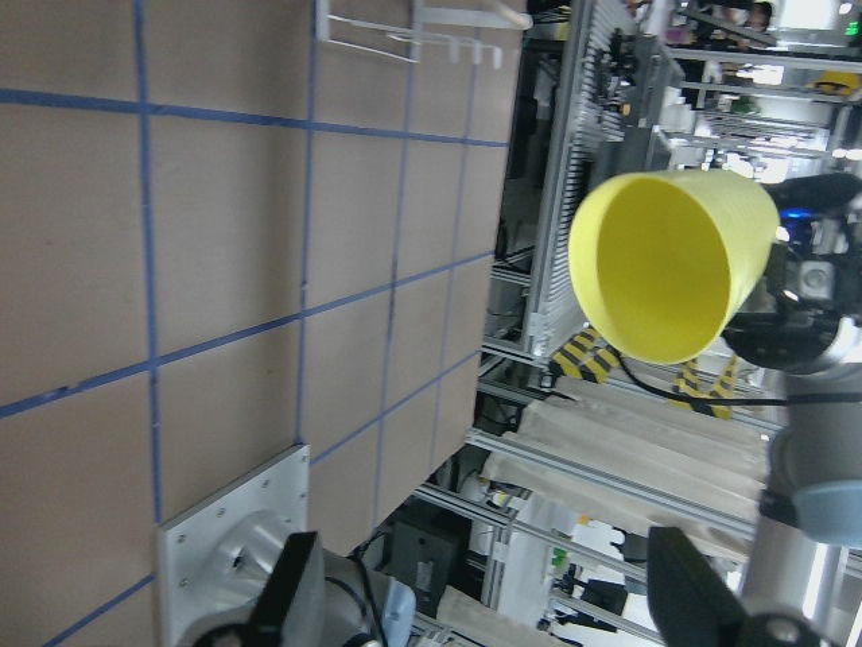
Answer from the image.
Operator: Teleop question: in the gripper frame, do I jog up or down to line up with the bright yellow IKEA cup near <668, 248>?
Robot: up
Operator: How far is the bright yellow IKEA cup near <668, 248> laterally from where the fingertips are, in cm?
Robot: right by 11.9
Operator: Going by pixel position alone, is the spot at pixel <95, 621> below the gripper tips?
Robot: yes
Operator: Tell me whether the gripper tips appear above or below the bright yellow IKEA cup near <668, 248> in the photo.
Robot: below
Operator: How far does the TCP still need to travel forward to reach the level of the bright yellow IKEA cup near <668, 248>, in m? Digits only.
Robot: 0.207
